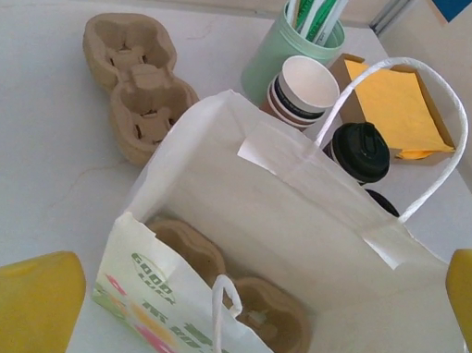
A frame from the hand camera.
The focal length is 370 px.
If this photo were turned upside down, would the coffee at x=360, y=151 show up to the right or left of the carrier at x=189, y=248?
Left.
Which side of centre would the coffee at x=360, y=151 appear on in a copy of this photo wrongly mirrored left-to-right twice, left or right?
Right.
